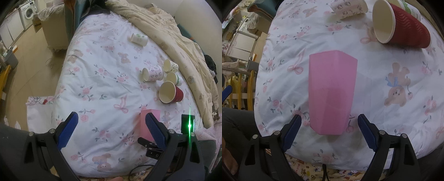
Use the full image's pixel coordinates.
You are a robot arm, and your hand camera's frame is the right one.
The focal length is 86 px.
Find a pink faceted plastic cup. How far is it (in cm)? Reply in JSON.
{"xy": [331, 91], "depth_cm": 8.7}
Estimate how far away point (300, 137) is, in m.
0.145
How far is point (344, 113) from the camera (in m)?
0.094
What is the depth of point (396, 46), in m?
0.106
